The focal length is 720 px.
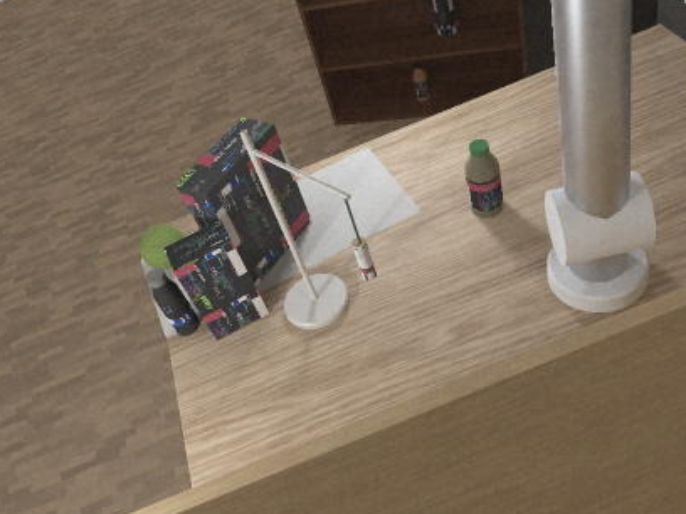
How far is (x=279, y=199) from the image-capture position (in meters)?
1.206

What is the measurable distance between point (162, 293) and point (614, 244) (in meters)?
0.660

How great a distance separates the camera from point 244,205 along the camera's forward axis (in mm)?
1139

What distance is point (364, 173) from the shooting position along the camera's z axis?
53.17 inches

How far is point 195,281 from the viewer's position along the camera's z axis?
1.066 meters

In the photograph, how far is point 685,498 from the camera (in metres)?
1.062

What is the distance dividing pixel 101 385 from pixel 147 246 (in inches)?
52.15

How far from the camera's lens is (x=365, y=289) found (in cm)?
115.8

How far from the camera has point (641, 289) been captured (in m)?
1.010

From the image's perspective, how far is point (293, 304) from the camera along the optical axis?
115.5cm

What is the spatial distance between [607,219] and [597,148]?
0.111 metres

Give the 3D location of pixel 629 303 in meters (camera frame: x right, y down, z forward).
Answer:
(0.399, 0.065, 1.012)

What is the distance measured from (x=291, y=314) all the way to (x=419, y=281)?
0.210 metres

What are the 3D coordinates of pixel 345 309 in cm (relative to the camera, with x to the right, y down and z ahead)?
(0.3, 8.4, 113.5)
